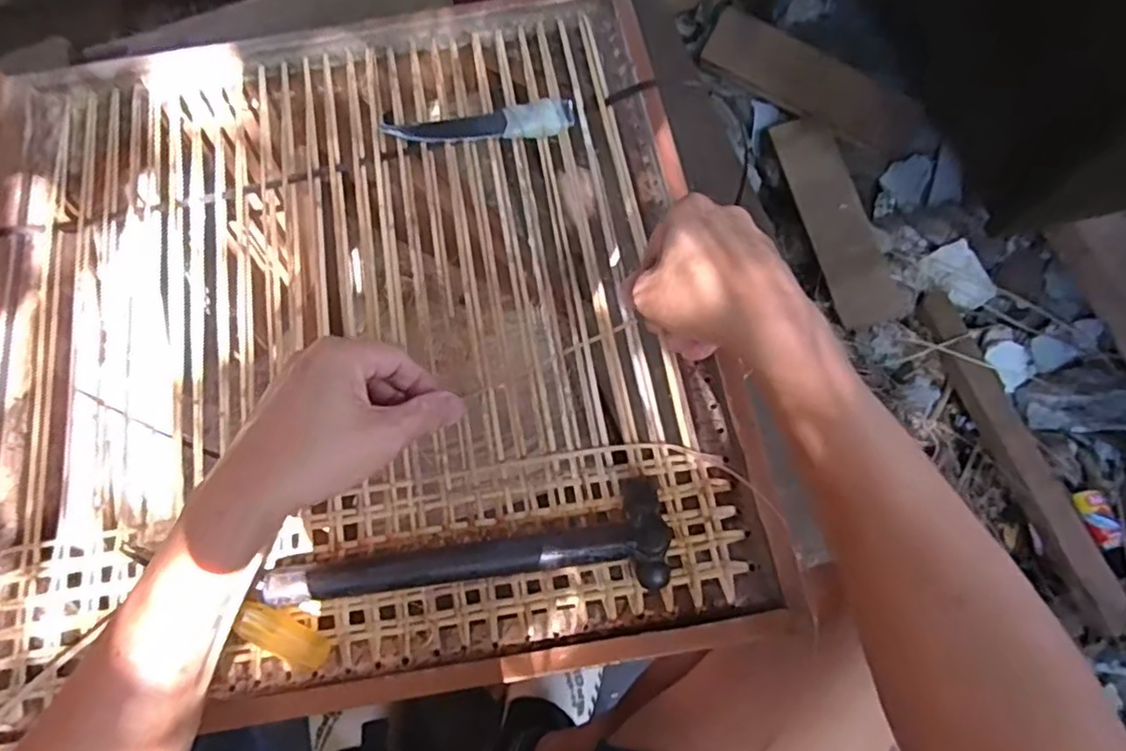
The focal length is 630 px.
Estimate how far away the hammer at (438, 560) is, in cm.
35.0
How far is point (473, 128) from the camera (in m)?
0.438
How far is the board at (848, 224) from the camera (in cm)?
107.1
